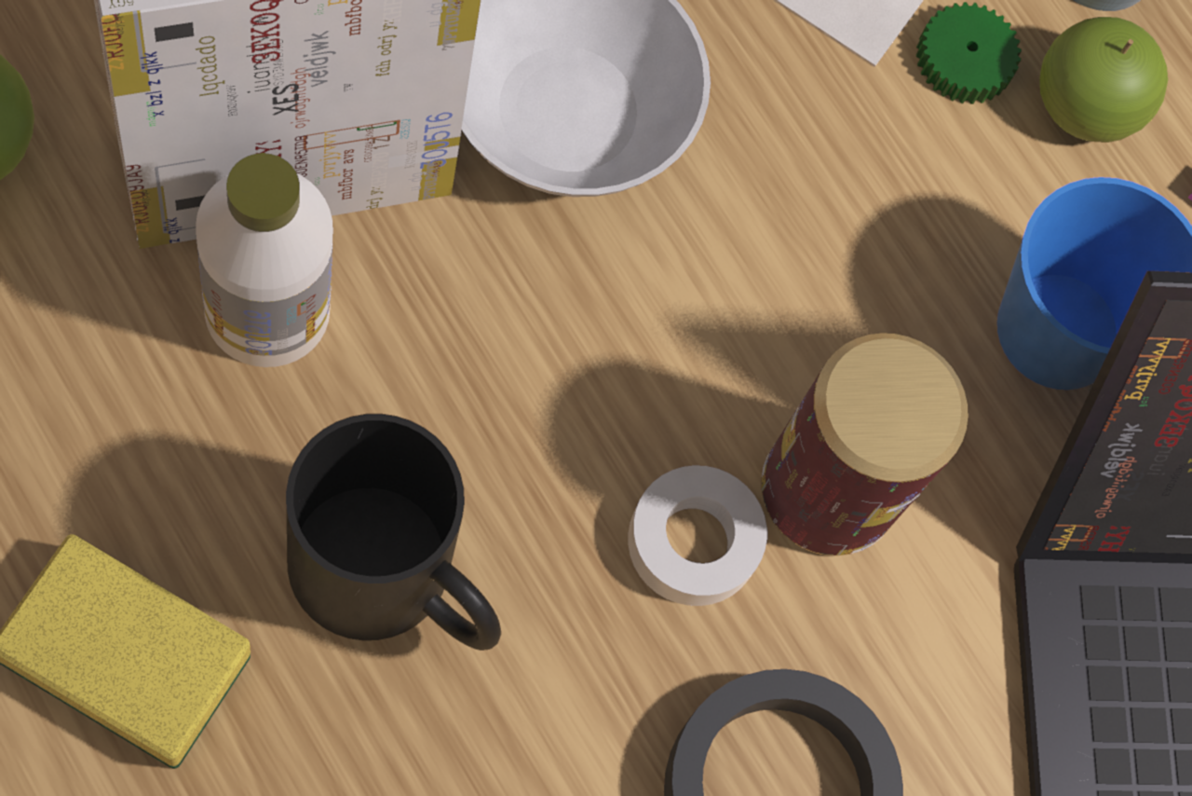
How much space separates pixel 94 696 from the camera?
3.072 ft

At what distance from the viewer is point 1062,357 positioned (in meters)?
1.02

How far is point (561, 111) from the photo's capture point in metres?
1.08

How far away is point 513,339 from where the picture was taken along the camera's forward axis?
1043 mm

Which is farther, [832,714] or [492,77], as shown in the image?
[492,77]

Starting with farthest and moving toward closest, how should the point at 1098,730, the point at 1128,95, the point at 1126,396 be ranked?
the point at 1128,95 → the point at 1098,730 → the point at 1126,396

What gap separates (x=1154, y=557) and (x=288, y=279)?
0.42 metres

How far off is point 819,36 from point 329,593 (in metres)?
0.40

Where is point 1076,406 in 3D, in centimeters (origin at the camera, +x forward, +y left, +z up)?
(106.8, -23.3, -0.4)

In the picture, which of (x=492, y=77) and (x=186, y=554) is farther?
(x=492, y=77)

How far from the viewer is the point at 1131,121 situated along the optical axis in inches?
42.56

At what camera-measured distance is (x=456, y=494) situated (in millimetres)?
913

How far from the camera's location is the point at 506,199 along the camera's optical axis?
1067 mm

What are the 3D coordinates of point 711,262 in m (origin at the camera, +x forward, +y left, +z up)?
(1.070, -0.056, 0.066)

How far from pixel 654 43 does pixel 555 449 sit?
0.21 m

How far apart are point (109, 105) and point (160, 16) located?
22.7cm

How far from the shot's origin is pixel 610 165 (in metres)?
1.07
